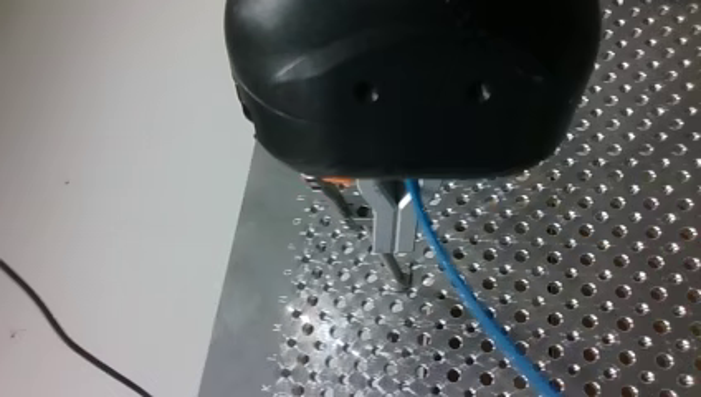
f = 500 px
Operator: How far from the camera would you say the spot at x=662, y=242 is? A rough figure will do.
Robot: Approximately 32 centimeters.
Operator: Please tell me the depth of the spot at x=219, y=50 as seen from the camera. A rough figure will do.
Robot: Approximately 53 centimeters.
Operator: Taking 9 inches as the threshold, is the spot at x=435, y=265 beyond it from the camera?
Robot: Yep.
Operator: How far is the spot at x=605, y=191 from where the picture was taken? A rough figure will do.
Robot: Approximately 34 centimeters.
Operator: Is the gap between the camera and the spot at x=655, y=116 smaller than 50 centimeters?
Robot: Yep.
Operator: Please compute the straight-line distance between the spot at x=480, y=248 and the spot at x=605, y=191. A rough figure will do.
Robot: Approximately 9 centimeters.
